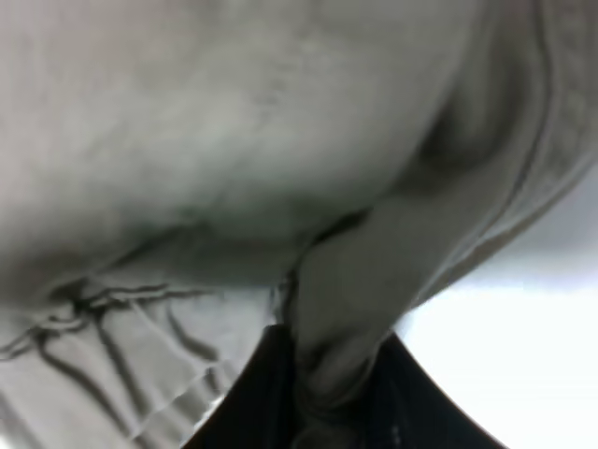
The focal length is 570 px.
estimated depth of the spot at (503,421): 146 mm
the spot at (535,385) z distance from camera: 141 mm
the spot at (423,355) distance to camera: 145 mm
